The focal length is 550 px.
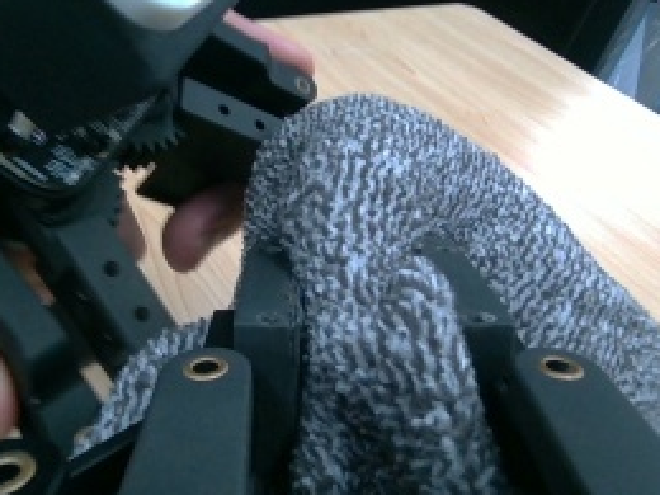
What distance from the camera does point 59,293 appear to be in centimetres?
10.5

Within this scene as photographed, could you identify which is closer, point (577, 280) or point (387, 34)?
point (577, 280)

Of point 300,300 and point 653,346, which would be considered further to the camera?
point 653,346

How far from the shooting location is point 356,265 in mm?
81

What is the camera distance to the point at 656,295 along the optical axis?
32.9 centimetres

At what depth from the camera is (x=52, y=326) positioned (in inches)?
3.41

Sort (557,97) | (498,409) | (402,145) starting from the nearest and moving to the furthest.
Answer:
(498,409), (402,145), (557,97)

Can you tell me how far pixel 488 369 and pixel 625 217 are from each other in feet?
1.17

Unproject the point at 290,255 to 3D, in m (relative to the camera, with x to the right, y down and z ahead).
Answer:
(-0.006, 0.001, 0.086)

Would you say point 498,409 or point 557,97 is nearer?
point 498,409

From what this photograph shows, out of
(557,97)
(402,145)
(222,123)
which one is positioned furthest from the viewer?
(557,97)

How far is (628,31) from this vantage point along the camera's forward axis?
4.373ft

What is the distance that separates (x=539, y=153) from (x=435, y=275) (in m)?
0.38

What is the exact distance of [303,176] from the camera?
0.09 m

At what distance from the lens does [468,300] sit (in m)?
0.08

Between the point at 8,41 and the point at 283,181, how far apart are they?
0.146 ft

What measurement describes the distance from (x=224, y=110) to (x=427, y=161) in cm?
5.6

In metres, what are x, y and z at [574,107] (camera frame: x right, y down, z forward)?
(0.215, -0.123, 0.494)

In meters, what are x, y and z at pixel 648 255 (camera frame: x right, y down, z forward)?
(0.201, 0.005, 0.356)

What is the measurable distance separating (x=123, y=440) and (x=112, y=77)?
0.151 ft

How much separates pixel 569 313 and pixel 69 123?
90 millimetres

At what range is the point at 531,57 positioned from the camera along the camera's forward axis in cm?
56.0

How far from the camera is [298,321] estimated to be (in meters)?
0.08
